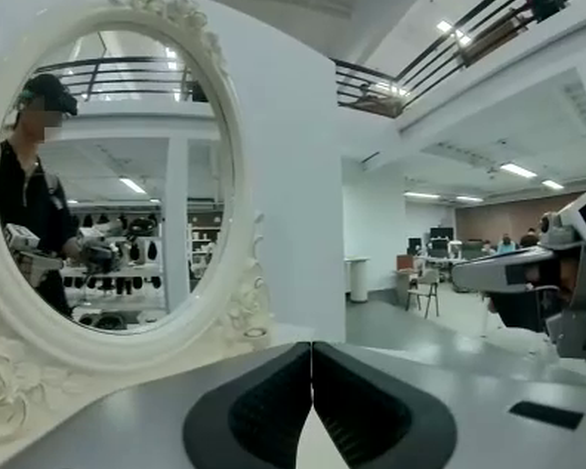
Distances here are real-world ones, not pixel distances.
<question>So how far is pixel (178, 164) from pixel (166, 370)?</question>
<answer>About 279.3 centimeters.</answer>
<question>Please tell me the depth of pixel (280, 85) as seen from the camera.</question>
<answer>About 88.2 centimeters.</answer>
<question>From the camera's point of view, which is nearer: pixel (166, 370) or pixel (163, 156)?</question>
<answer>Pixel (166, 370).</answer>
<question>how far is it pixel (341, 352) to pixel (280, 85)</question>
<answer>About 106.9 centimeters.</answer>
